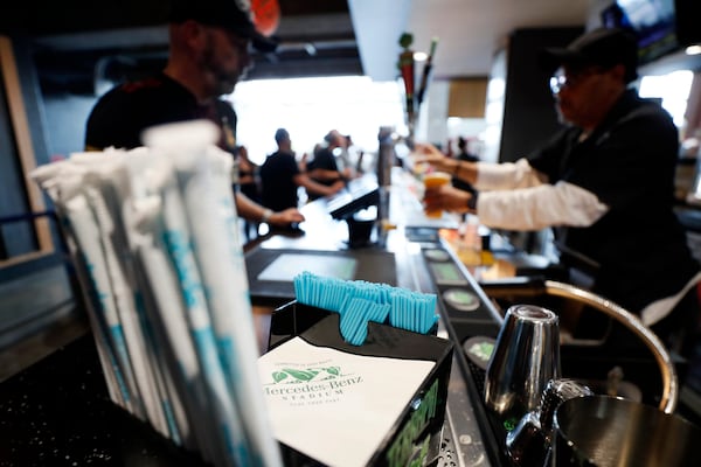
Prompt: The black baseball cap at pixel (597, 51) length (inches)?
Response: About 9.8 inches

Prompt: Order the wrapped drinking straw at pixel (92, 278) and the plastic cup of beer at pixel (435, 183) by distance to the camera: which is closest?
Response: The wrapped drinking straw

Prompt: What is the longest dimension of the wrapped drinking straw at pixel (92, 278) (inches)?
Response: About 8.1 inches

Prompt: Could you tell me the width of the metal cup at pixel (522, 361) (inches)?
Response: About 2.9 inches

